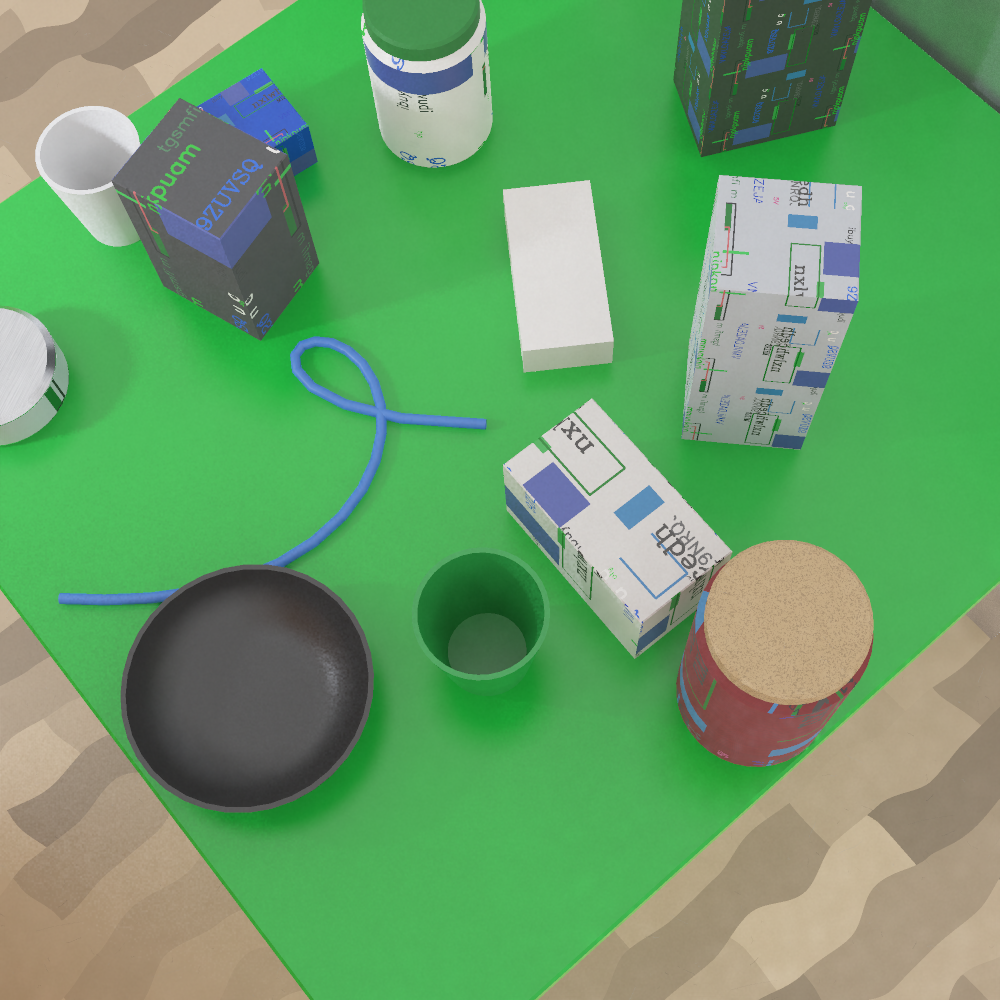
The camera's distance to pixel 579,997 is greater than its distance to the cup near 87,164 by 47.0 centimeters.
The camera sees the box near 613,526 at a depth of 81.3 centimeters.
The depth of the bowl near 247,688 is 85.8 centimeters.
The depth at pixel 309,129 is 100.4 centimeters.
The range from the camera to pixel 359,608 is 87.8 centimeters.
